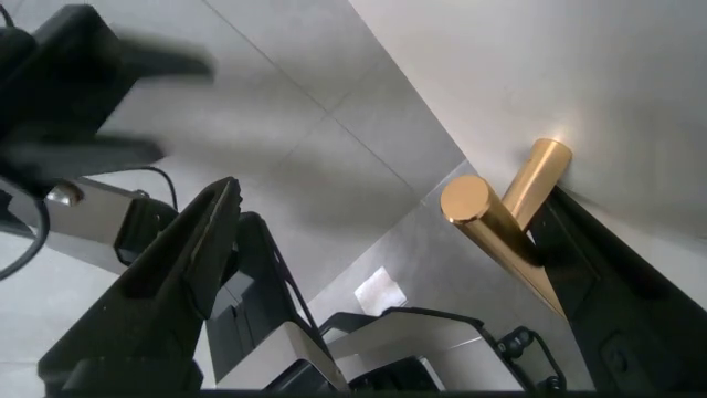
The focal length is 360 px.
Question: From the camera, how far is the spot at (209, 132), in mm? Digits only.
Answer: 582

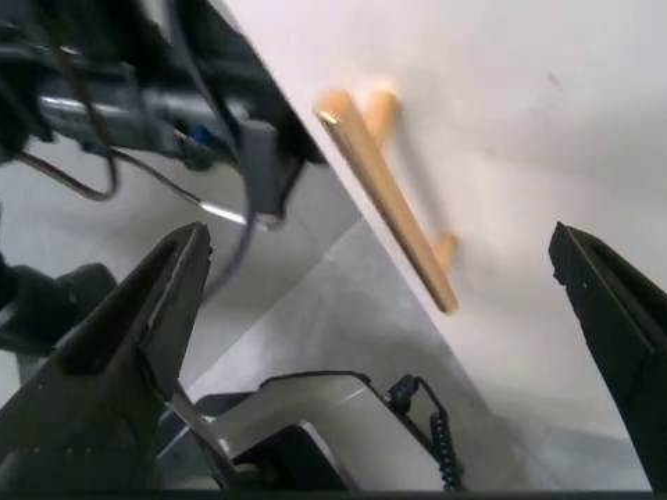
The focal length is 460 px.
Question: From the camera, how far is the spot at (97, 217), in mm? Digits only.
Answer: 690

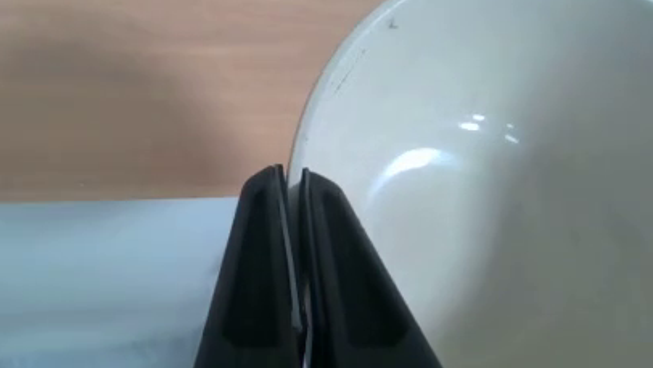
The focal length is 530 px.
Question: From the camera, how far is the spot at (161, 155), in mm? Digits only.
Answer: 259

